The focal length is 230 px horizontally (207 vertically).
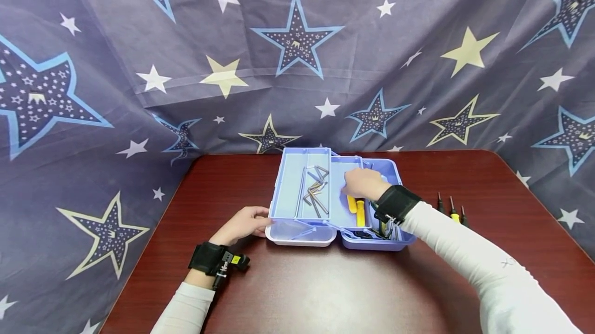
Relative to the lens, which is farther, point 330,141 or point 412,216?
point 330,141

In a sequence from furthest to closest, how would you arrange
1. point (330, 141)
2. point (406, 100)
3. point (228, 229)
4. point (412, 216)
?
point (330, 141) > point (406, 100) > point (228, 229) > point (412, 216)

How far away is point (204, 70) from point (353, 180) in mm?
455

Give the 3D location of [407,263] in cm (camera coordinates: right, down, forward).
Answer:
(22.1, 23.9, 50.3)

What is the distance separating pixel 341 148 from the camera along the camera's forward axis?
29.34 inches

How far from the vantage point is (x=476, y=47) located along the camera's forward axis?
1.647 feet

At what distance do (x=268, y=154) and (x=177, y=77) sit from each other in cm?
35.1

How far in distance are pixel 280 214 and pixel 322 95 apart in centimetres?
34.5

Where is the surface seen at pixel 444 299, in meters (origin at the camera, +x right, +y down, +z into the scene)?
(0.275, 0.296, 0.456)

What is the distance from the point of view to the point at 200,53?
0.516 meters

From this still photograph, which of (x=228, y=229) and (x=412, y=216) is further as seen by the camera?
(x=228, y=229)

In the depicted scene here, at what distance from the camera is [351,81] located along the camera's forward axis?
0.546 metres

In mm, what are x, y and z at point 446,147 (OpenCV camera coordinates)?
(453, -74, 745)

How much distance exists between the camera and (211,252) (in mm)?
419

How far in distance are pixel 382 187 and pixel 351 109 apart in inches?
11.94

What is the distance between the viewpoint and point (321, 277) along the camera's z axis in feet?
1.592

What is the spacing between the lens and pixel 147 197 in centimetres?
57.5

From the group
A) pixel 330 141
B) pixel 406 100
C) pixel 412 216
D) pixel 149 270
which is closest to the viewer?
pixel 412 216

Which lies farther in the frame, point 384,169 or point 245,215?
point 384,169

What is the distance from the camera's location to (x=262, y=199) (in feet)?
2.093

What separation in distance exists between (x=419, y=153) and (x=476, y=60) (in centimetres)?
33.1

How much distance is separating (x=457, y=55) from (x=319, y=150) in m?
0.413

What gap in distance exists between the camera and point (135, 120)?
429mm
